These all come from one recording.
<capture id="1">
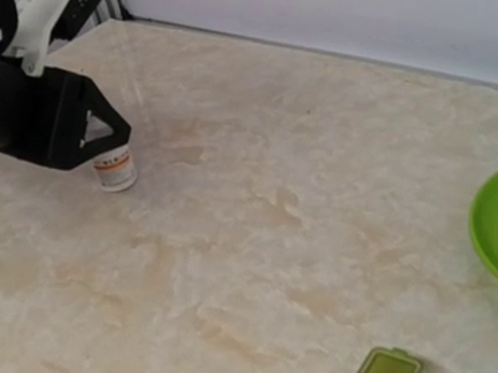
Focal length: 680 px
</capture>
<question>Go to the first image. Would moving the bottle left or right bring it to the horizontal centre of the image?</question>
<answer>right</answer>
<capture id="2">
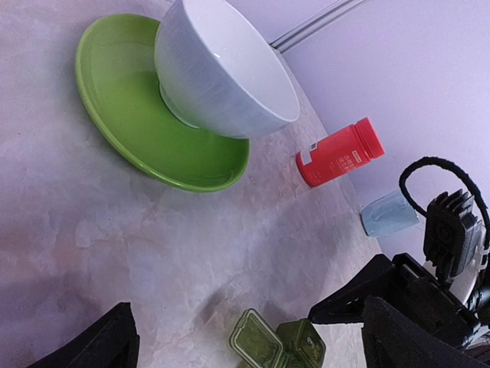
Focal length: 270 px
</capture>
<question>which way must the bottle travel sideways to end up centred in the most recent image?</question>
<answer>left</answer>
